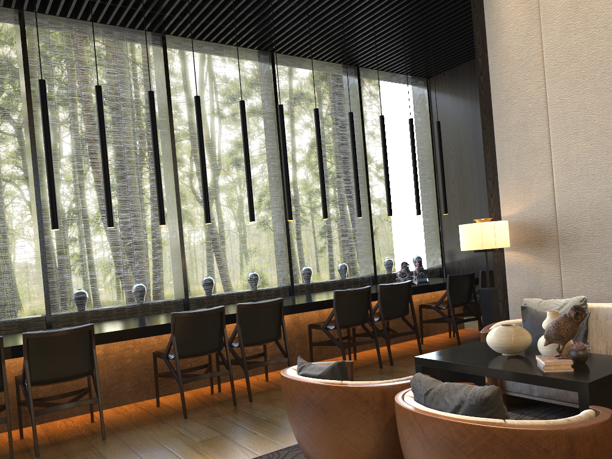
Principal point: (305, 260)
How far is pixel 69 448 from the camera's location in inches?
143

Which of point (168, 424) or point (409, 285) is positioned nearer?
point (168, 424)

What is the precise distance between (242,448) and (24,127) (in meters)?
4.36

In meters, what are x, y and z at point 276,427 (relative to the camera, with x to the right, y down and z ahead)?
(-0.21, 1.17, 3.71)

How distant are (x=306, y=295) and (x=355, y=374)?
5.07ft

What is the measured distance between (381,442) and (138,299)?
4.38m

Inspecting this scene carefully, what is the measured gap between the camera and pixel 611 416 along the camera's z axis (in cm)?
181

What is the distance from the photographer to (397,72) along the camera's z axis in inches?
329

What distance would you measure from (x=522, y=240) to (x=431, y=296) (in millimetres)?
2736

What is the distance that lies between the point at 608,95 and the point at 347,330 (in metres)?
3.24

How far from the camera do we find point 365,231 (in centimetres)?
805

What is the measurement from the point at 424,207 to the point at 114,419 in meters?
6.35

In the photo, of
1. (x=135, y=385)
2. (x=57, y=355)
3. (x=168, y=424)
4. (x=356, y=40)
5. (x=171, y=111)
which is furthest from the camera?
(x=356, y=40)

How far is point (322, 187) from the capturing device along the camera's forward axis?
6.02 metres

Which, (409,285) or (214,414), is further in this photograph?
(409,285)

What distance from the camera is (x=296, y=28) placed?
6432 millimetres

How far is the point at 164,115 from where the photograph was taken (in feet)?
20.6

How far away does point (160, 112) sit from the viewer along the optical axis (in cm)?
648

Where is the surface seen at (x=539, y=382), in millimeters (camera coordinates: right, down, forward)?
(1106, 574, 2502)

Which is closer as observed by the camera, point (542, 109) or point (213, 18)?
point (542, 109)

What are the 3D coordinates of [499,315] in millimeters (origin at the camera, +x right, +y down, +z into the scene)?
(1543, 434, 4222)

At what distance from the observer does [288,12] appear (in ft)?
19.7

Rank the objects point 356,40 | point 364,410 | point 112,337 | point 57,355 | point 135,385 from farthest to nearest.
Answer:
point 356,40 → point 135,385 → point 112,337 → point 57,355 → point 364,410
